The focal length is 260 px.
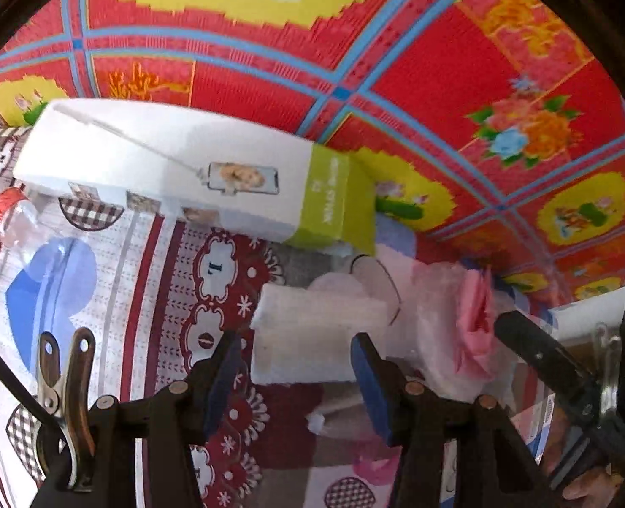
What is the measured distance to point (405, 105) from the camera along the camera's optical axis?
0.109 metres

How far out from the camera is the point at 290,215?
12.0cm

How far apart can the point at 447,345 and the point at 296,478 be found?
0.452 ft

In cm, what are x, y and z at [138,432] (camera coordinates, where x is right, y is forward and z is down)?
(-5.8, 5.7, 6.0)

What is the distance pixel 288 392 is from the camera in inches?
5.15

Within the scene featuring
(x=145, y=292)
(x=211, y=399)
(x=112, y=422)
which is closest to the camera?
(x=112, y=422)

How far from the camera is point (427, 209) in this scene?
0.189 metres

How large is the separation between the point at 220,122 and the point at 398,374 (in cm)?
13.7

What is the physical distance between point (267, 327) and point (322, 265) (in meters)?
0.060

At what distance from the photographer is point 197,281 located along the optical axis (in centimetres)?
12.9

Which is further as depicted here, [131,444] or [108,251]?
[108,251]

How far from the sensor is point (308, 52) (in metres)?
0.089

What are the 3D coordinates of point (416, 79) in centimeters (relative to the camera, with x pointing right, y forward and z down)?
(5.0, 9.3, -8.1)

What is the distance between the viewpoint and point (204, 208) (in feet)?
0.349

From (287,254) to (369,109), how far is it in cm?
9.6

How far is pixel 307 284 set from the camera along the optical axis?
0.156m

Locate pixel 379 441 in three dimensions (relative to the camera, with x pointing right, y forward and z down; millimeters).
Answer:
(49, 141, 128)

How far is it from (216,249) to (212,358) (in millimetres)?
67

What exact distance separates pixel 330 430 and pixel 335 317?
66 mm

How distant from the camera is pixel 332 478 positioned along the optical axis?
12.1 centimetres

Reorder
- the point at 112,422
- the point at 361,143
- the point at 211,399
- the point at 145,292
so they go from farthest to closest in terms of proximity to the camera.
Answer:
the point at 361,143 > the point at 145,292 > the point at 211,399 > the point at 112,422

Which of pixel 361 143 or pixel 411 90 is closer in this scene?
pixel 411 90

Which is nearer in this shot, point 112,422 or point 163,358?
point 112,422
